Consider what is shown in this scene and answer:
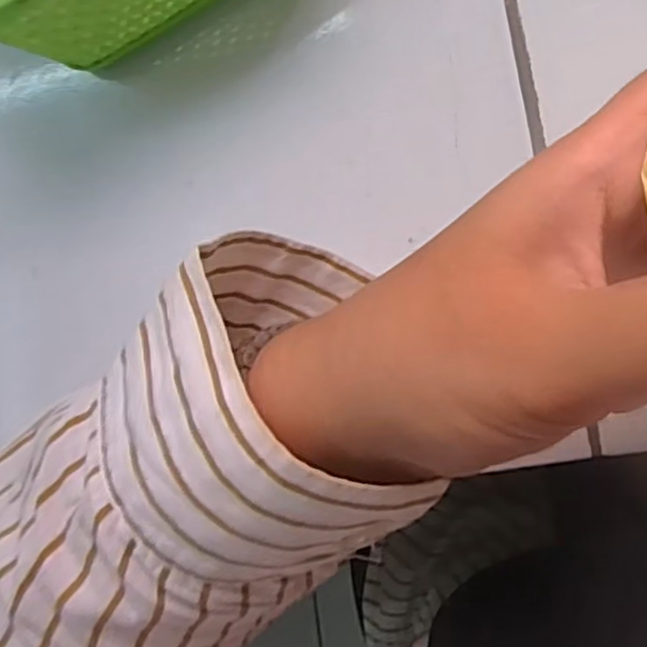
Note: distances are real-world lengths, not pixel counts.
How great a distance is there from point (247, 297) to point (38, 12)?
111 mm

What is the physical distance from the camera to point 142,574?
0.195 metres

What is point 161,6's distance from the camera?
0.777ft

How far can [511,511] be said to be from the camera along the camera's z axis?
39.4cm

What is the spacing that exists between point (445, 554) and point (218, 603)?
0.254 meters

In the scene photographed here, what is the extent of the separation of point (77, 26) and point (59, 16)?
0.012m

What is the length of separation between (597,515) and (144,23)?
0.305m

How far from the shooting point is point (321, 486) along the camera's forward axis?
0.518 ft

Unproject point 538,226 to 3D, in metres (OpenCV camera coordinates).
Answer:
(0.041, -0.019, 0.123)

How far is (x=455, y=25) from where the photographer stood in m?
0.221

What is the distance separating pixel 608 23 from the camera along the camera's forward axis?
8.15 inches

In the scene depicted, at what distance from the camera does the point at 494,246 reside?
0.127 metres

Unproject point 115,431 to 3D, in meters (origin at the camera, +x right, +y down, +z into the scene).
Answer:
(-0.051, 0.024, 0.196)

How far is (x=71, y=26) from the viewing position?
229 millimetres

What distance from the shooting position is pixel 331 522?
17.0 cm

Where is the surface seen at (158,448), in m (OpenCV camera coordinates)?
(-0.037, 0.027, 0.182)

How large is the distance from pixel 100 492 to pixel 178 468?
30 mm
